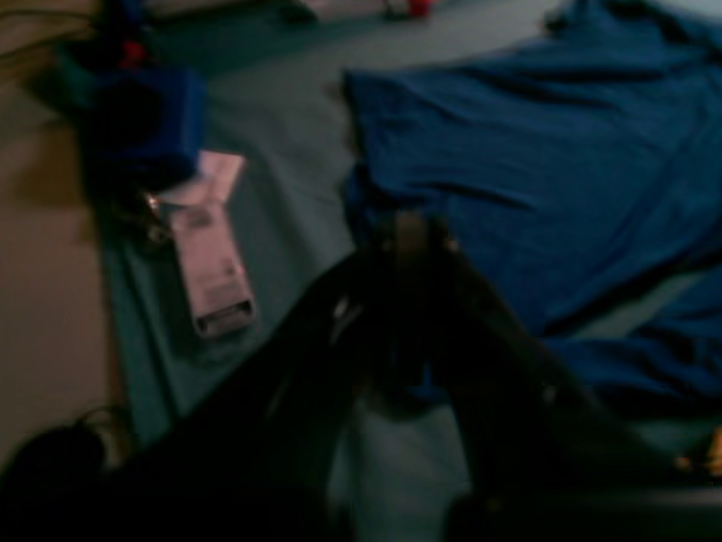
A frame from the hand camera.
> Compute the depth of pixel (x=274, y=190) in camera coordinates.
16.6 inches
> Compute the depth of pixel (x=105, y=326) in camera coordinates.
14.3 inches
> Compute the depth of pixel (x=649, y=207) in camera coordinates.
15.1 inches
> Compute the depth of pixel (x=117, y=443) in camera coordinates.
12.6 inches
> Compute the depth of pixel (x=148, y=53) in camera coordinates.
20.4 inches
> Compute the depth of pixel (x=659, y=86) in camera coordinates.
18.5 inches
